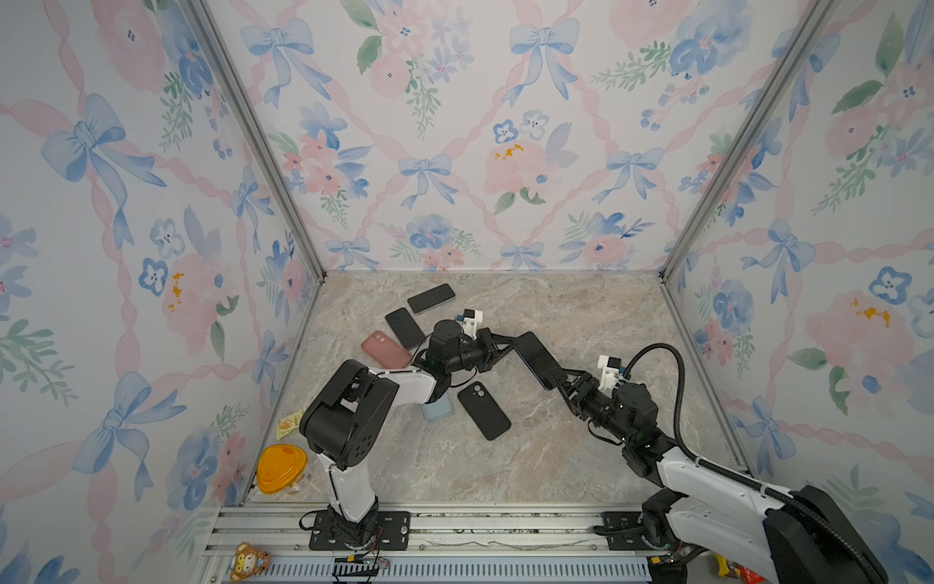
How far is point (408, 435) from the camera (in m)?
0.893
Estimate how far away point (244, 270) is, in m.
0.864
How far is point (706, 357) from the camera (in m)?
1.076
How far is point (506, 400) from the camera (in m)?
0.949
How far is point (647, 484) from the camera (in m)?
0.820
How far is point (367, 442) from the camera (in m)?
0.484
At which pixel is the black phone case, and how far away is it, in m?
(481, 406), 0.936 m
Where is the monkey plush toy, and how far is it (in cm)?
(248, 563), 69.0 cm
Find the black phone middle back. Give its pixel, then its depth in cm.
(408, 333), 108.6 cm
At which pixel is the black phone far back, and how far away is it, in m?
(424, 301), 1.150 m
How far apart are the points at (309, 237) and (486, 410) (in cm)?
76.4
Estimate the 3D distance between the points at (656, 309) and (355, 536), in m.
1.018
